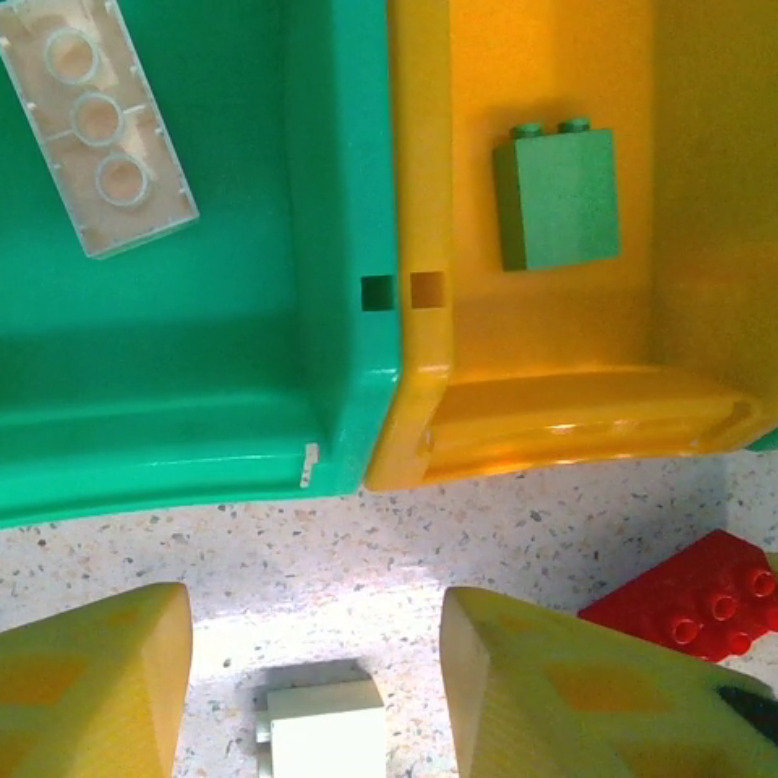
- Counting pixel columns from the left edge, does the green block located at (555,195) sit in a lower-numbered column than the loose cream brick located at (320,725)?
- No
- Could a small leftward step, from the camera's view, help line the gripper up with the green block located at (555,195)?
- No
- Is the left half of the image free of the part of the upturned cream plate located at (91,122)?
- No
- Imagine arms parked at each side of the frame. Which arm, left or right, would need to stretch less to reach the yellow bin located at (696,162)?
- Right
